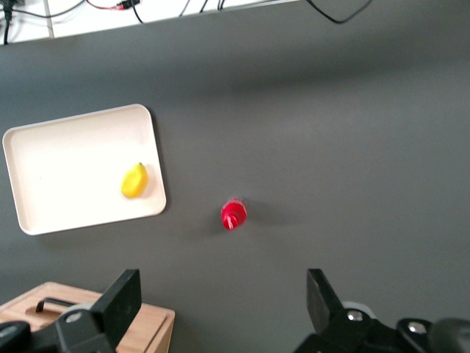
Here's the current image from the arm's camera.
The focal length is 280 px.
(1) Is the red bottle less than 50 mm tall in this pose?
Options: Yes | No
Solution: No
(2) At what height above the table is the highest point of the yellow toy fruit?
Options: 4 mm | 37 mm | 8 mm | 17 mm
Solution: 37 mm
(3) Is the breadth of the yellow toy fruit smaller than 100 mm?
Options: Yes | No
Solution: Yes
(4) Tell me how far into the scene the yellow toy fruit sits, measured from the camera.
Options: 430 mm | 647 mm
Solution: 647 mm
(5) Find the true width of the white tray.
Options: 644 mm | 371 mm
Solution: 371 mm
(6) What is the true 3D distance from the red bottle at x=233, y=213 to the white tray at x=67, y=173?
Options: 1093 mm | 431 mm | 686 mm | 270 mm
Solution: 431 mm
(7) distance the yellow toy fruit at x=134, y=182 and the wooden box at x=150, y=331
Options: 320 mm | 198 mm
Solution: 320 mm
